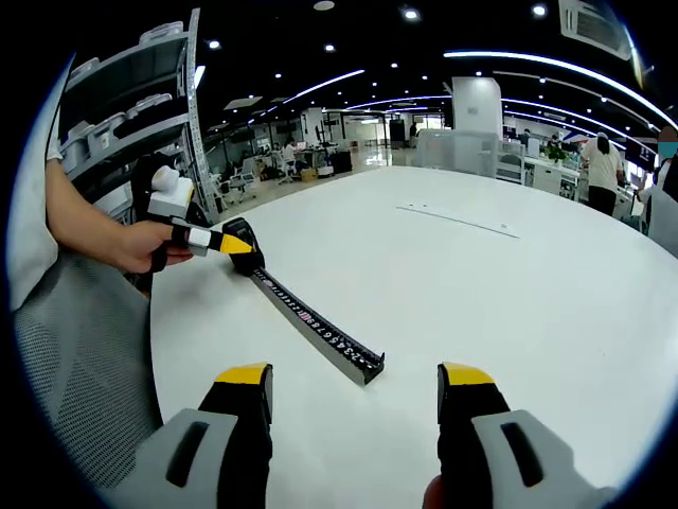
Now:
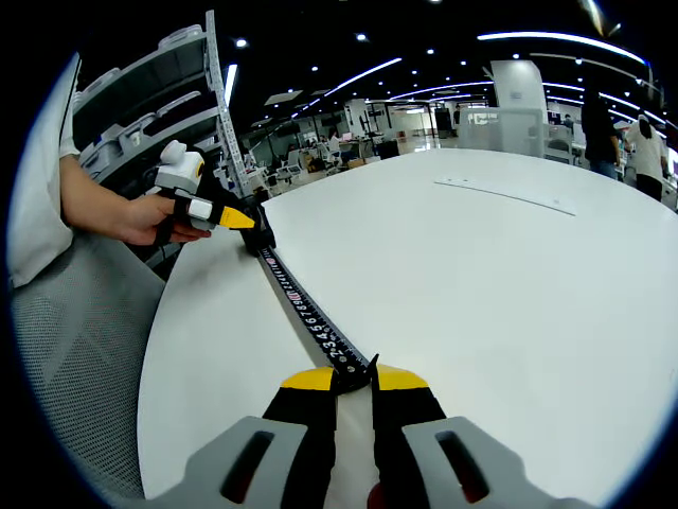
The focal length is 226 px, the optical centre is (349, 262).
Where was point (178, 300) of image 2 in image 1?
[172, 319]
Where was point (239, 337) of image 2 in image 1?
[260, 353]
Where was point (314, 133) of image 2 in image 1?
[268, 139]
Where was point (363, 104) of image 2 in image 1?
[320, 113]
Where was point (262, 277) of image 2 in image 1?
[260, 296]
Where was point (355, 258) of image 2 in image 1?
[344, 280]
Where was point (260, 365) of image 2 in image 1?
[289, 373]
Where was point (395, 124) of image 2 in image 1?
[349, 134]
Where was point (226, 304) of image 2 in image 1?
[232, 324]
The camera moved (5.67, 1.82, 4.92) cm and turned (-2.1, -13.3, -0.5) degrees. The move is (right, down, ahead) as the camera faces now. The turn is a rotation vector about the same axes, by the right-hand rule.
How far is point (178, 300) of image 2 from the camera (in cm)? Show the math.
Same point in image 1: (172, 319)
Lens distortion: too large to triangulate
Depth by eye ≈ 26.6 cm
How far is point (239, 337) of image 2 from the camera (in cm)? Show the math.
Same point in image 1: (260, 353)
Lens distortion: too large to triangulate
Depth by eye ≈ 18.0 cm
